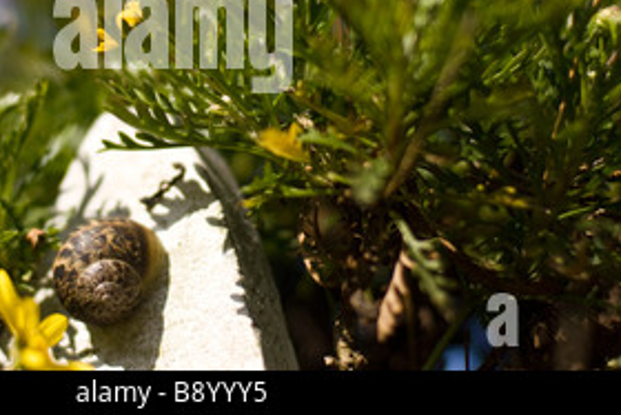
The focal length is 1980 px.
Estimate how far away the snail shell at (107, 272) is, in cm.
55.5
